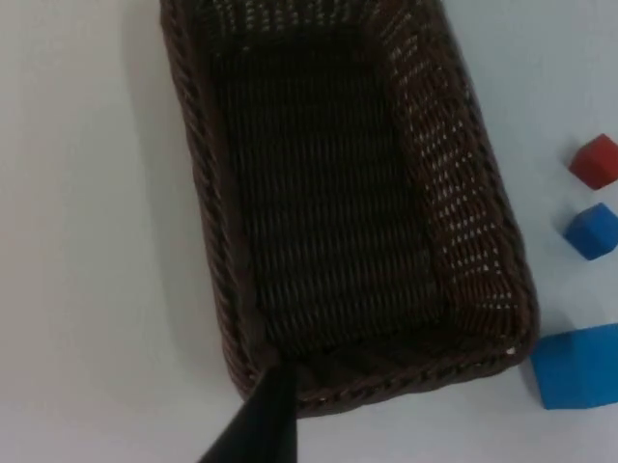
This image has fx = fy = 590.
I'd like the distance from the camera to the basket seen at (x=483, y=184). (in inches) 14.9 in.
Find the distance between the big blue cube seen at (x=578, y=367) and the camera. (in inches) 15.8 in.
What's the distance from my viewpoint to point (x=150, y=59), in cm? 42.8 cm.
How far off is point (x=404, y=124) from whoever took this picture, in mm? 440 mm.
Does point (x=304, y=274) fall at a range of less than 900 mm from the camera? Yes.
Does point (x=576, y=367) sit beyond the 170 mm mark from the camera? Yes.
